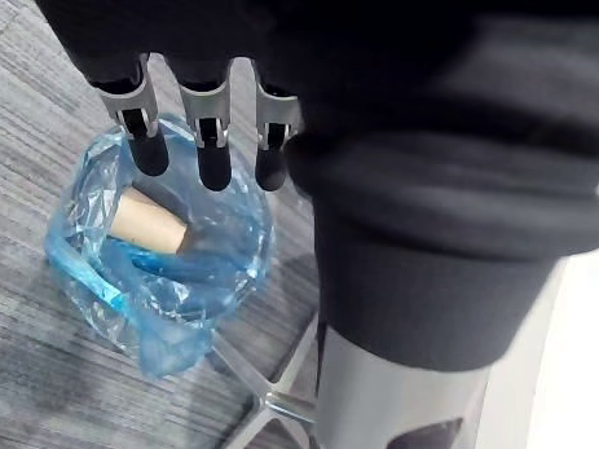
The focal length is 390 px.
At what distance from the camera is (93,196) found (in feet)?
1.17

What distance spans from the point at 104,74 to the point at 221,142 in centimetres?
6.1

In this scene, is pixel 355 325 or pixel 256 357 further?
pixel 256 357

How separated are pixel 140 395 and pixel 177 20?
0.66 meters

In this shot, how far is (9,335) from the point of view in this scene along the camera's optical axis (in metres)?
0.51

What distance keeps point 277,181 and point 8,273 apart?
0.53m

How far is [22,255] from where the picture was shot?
1.706ft

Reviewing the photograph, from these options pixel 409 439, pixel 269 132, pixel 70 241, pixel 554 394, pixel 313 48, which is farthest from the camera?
pixel 70 241

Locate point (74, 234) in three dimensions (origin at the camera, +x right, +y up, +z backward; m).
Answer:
(-0.199, -0.009, -0.339)

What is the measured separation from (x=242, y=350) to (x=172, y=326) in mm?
386

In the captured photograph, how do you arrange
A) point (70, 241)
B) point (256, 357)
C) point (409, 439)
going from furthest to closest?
1. point (256, 357)
2. point (70, 241)
3. point (409, 439)

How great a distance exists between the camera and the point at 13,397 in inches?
19.85

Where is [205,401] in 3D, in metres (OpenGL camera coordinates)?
(-0.166, -0.311, -0.671)

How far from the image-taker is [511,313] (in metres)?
0.07

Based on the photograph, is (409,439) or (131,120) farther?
(131,120)

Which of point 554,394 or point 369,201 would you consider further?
point 554,394

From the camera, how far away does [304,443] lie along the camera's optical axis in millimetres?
748

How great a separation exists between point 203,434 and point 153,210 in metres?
0.41

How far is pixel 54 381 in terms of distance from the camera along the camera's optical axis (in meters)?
0.54

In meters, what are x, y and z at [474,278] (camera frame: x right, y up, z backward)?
(0.027, -0.009, -0.062)

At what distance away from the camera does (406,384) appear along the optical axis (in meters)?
0.07

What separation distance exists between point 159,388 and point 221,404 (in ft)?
0.40

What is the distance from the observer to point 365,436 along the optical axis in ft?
0.29
